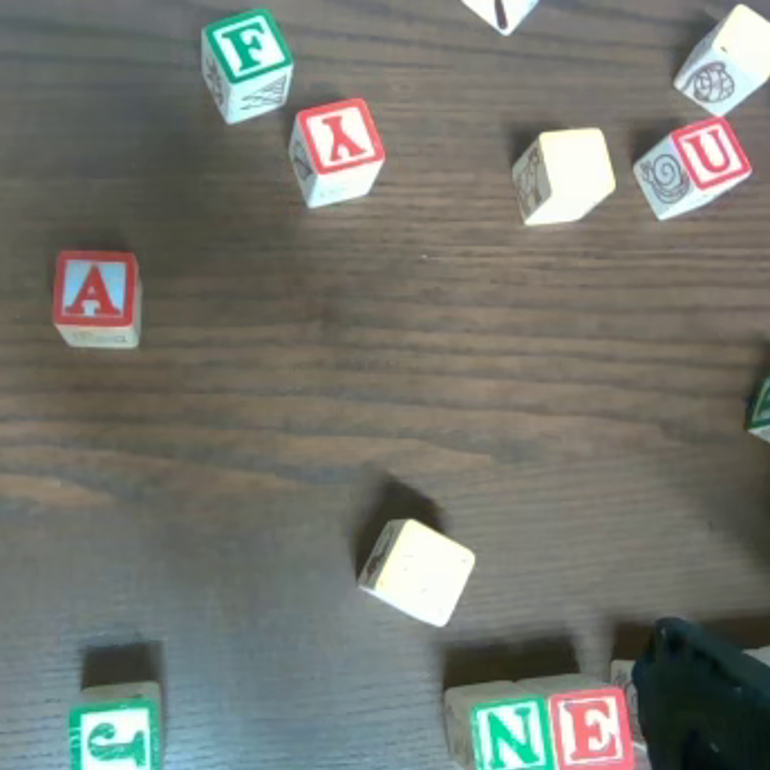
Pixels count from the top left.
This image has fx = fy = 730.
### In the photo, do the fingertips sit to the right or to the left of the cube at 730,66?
left

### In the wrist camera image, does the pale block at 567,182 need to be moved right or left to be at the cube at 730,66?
right

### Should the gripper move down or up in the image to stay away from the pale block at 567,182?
down

